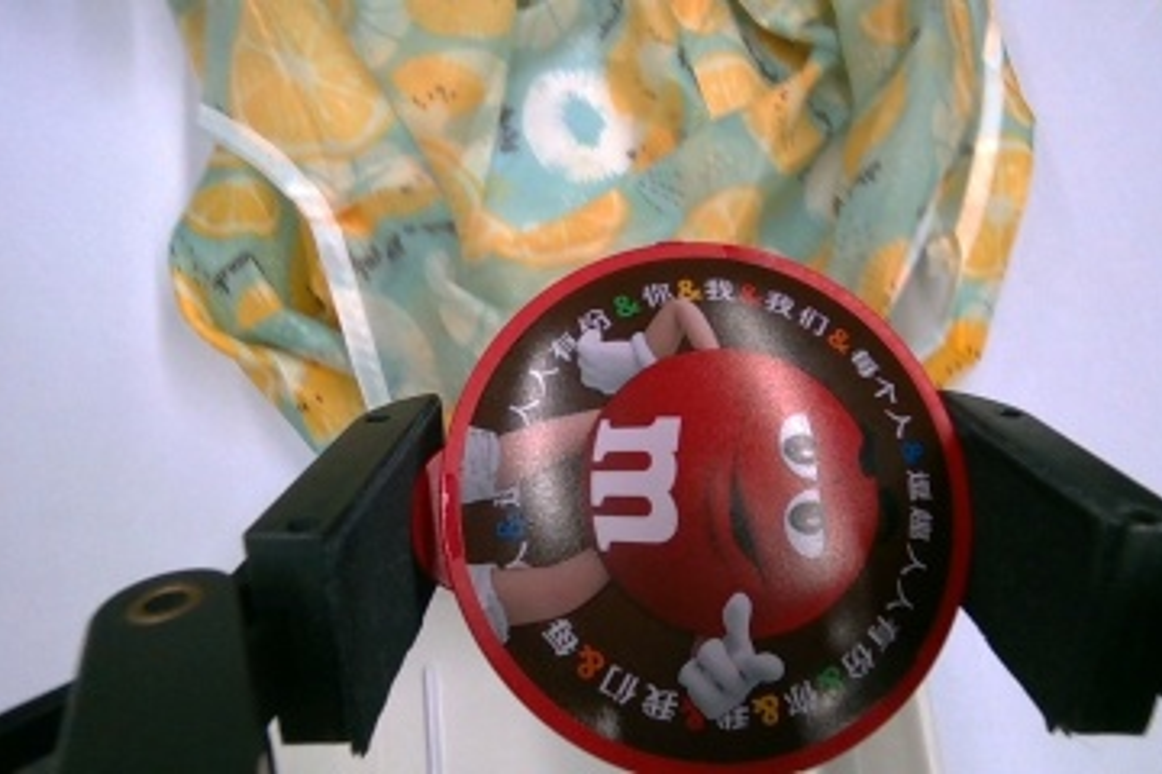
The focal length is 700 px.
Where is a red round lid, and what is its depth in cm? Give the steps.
Location: (705, 520)
Edges: (447, 506), (966, 506)
Span in the image = 966 - 447 = 519 px
True span ~ 6.3 cm
Distance = focal length * true span / span in the image = 700 * 6.3 / 519 = 8.5 cm
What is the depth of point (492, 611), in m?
0.08
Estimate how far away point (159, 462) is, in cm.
20.2
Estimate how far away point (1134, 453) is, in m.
0.28
